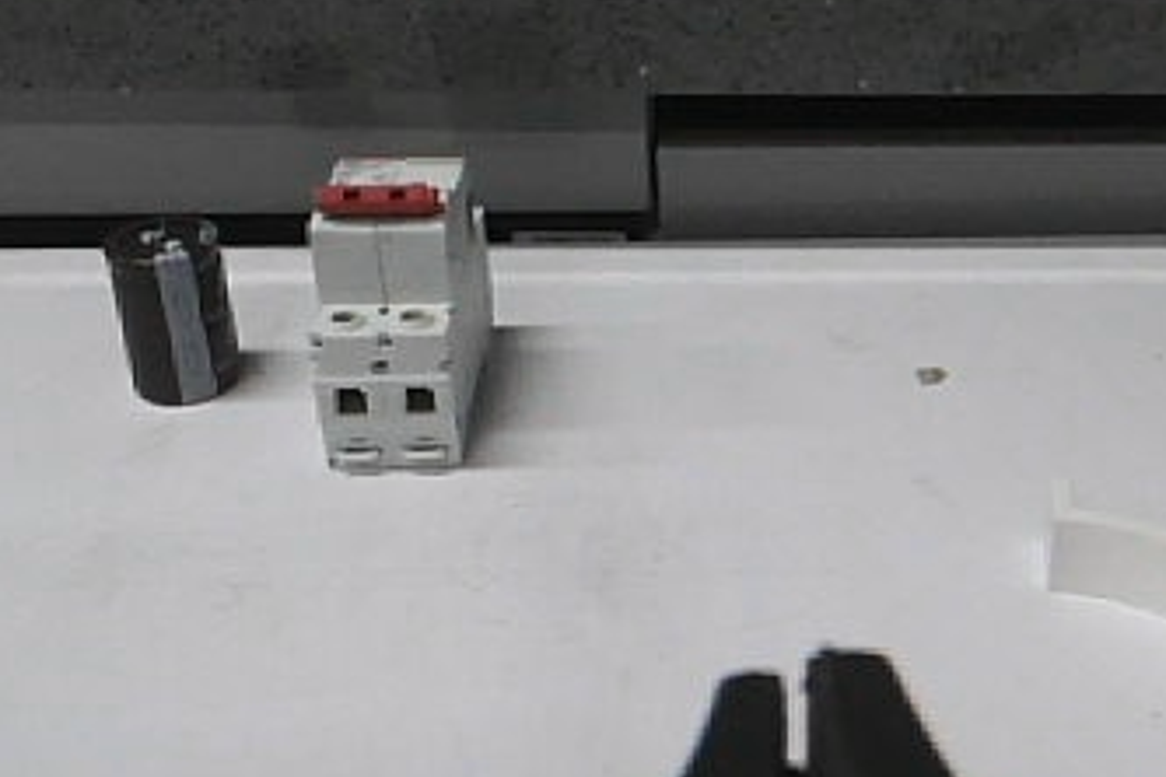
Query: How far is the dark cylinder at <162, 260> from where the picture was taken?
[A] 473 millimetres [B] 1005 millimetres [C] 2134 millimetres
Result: A
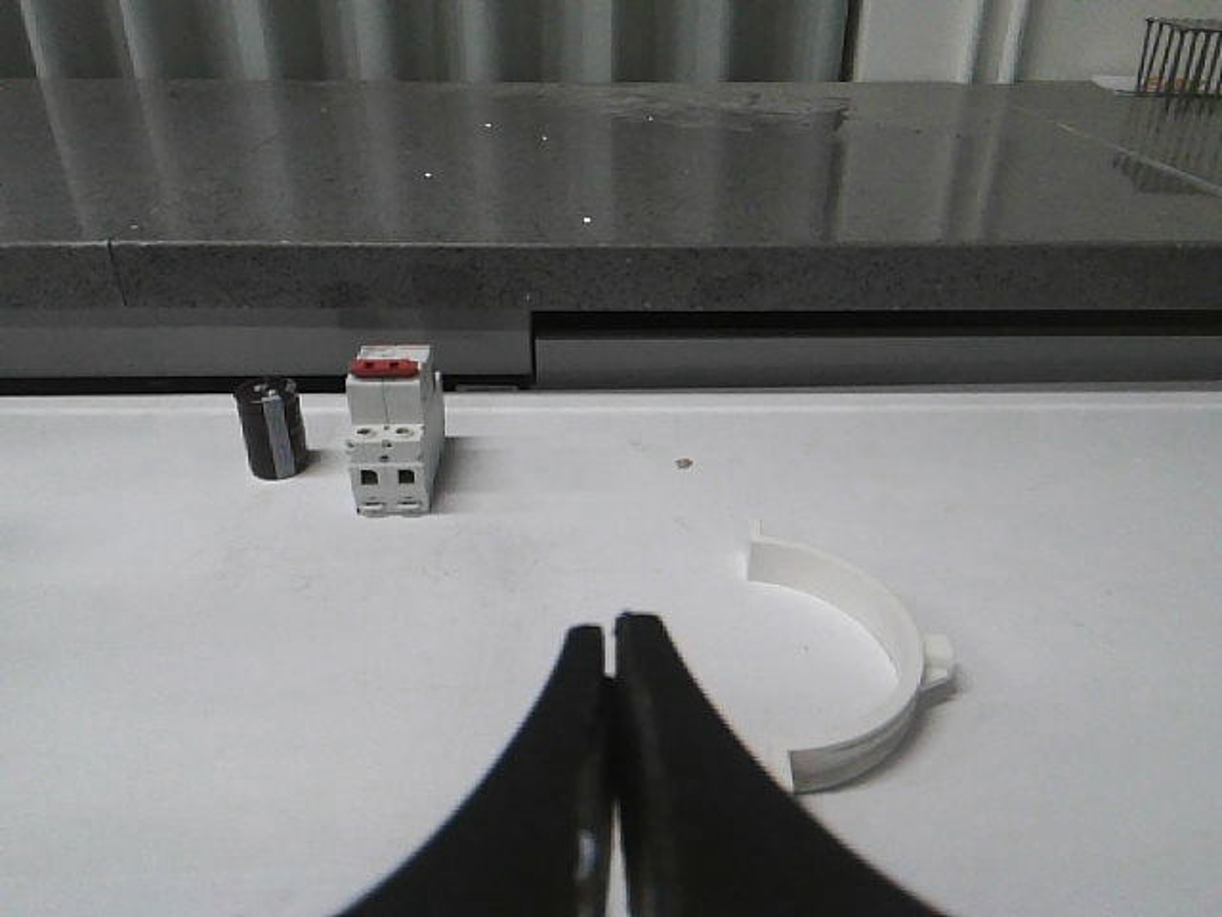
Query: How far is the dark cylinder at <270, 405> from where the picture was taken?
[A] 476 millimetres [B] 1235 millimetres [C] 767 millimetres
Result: A
